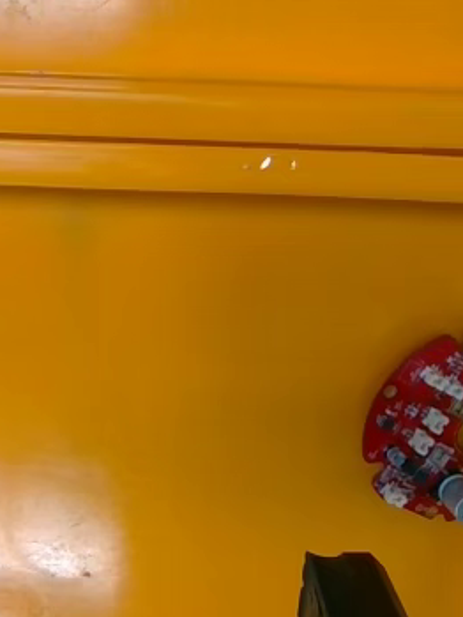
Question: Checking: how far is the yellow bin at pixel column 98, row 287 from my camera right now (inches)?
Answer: I'd say 11.6 inches.

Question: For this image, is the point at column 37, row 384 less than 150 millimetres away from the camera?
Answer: no

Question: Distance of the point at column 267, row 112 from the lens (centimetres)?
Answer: 22.0 centimetres from the camera.

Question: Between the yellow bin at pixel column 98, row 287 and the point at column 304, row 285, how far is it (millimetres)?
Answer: Best guess: 89 millimetres.

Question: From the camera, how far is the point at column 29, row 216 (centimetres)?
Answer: Roughly 28.3 centimetres from the viewpoint.

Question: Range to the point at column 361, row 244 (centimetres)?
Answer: It's about 30.2 centimetres away.

